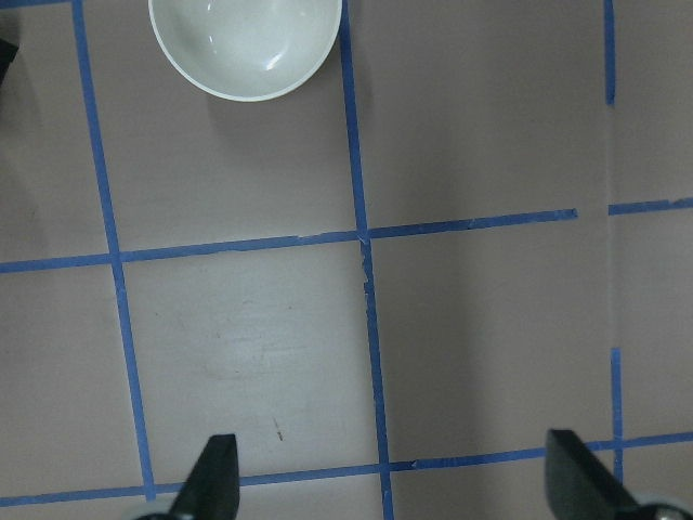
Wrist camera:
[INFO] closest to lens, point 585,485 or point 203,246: point 585,485
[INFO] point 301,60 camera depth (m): 0.455
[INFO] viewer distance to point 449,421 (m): 0.505
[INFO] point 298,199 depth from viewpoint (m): 0.478
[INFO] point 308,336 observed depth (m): 0.493
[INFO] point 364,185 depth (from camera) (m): 0.478
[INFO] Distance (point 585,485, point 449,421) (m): 0.403
